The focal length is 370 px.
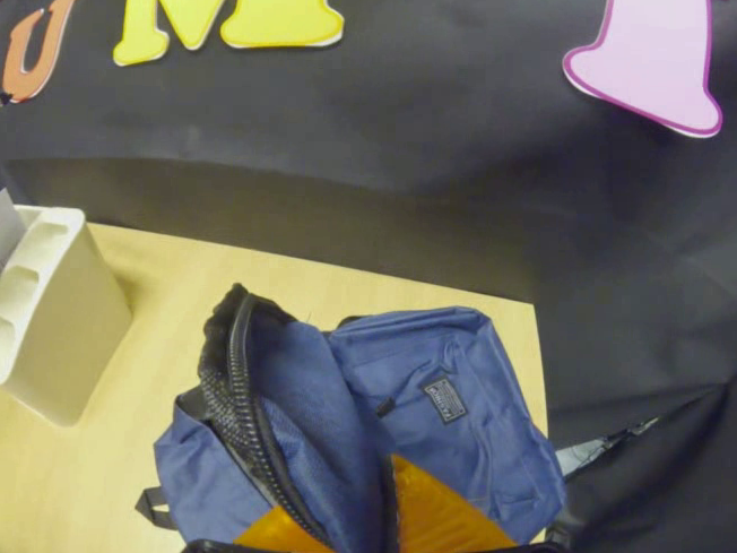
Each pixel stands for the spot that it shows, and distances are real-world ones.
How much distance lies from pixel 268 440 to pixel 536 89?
37.5cm

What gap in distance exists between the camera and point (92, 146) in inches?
17.88

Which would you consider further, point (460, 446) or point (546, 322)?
point (546, 322)

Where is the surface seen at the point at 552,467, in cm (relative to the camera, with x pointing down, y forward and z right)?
(18.5, 25.9, 16.6)

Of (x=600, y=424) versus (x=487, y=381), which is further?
(x=600, y=424)

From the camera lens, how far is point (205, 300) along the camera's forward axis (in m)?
0.489

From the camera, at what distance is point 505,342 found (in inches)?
18.95

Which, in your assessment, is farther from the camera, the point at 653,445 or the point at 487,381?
the point at 653,445

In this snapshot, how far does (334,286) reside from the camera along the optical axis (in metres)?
0.533

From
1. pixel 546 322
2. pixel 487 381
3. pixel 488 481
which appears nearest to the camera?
pixel 488 481

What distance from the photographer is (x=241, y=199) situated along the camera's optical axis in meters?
0.488

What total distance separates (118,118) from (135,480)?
550 mm

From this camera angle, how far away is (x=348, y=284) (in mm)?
539

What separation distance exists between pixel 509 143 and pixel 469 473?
0.359 meters

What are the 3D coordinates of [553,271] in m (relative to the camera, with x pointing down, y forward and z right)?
(-0.015, 0.460, 0.249)

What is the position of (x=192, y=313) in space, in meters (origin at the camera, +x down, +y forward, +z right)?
(0.051, 0.469, -0.241)

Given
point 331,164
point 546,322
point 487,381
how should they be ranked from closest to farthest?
1. point 487,381
2. point 331,164
3. point 546,322

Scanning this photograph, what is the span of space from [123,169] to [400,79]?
1.453 ft

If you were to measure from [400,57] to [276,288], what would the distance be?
1.232 feet

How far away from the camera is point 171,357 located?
412 mm

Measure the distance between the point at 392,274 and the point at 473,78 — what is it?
34.0cm

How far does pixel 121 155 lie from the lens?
45.8 cm

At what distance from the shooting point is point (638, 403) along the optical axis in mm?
445
